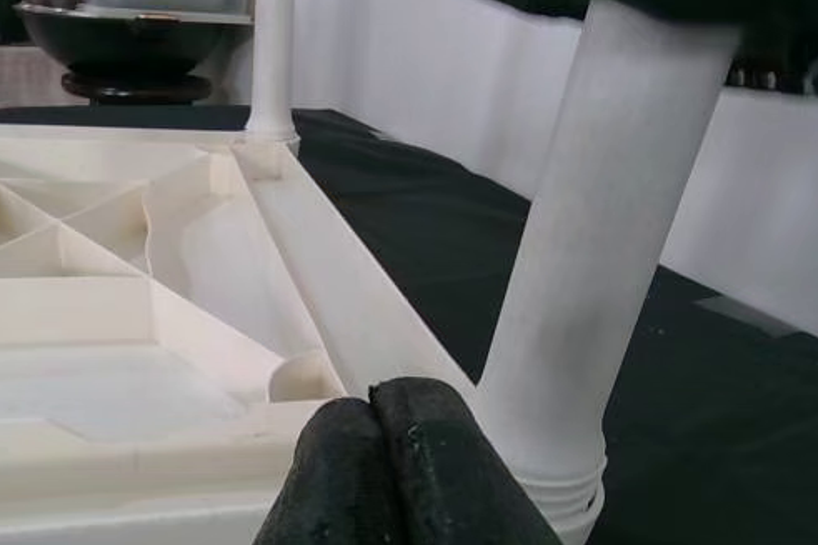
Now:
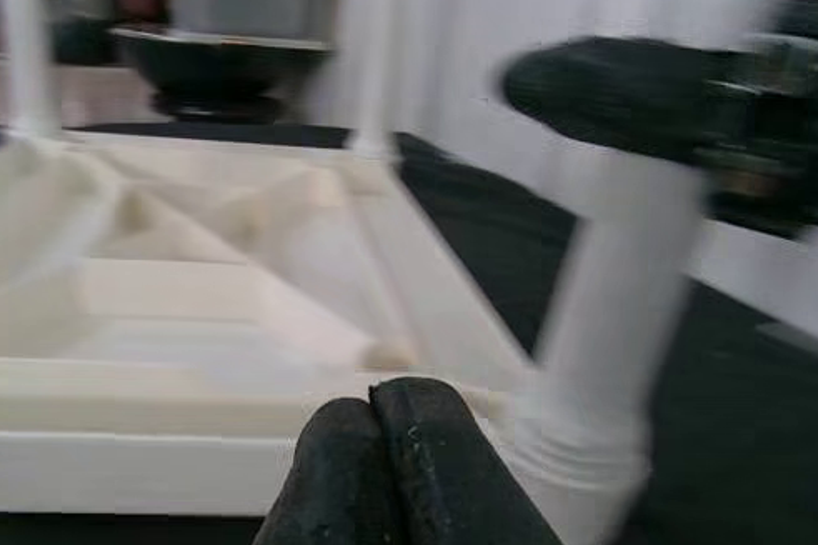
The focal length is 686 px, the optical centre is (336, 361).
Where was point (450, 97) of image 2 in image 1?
[379, 69]
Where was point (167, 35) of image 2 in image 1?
[78, 11]
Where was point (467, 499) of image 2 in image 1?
on the gripper
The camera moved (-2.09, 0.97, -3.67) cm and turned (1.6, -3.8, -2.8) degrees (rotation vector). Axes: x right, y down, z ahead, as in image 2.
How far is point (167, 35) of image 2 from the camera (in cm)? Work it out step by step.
In image 1: (78, 11)
Lens distortion: too large to triangulate
Depth: about 95.4 cm
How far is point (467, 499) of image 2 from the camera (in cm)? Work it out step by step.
In image 1: it moves with the camera, so can't triangulate
Depth: about 6.7 cm
